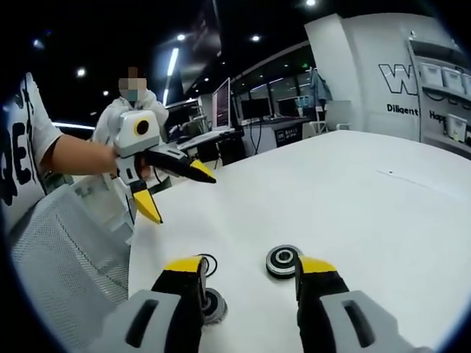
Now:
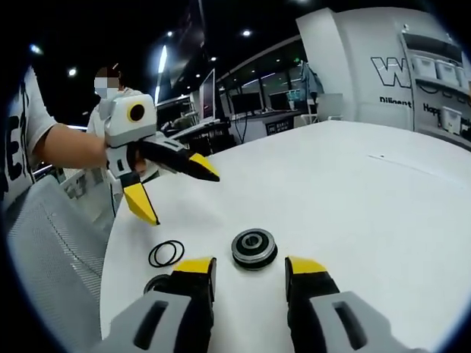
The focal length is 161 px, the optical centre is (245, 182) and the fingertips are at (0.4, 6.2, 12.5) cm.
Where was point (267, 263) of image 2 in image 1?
[292, 274]
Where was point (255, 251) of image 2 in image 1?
[287, 265]
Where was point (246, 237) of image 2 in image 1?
[278, 253]
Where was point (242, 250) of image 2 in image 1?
[275, 264]
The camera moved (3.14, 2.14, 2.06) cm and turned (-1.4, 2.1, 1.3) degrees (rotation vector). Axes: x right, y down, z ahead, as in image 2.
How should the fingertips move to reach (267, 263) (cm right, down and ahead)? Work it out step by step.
Same point in image 1: (292, 274)
Lens distortion: too large to triangulate
Depth ≈ 13.1 cm
Right of the camera ≈ 1.9 cm
Down from the camera ≈ 7.2 cm
Offset = (right, down, depth) - fingertips = (1.9, 7.2, 13.1) - (0.4, 6.2, 12.5) = (1.5, 1.0, 0.6) cm
Would the fingertips close on that exact spot? maybe
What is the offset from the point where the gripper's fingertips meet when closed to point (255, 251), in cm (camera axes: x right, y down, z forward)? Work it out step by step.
Same point in image 1: (287, 265)
Lens distortion: too large to triangulate
Depth ≈ 13.4 cm
Right of the camera ≈ 0.9 cm
Down from the camera ≈ 6.1 cm
Offset = (right, down, depth) - fingertips = (0.9, 6.1, 13.4) - (0.4, 6.2, 12.5) = (0.5, -0.1, 0.9) cm
Would the fingertips close on that exact spot? maybe
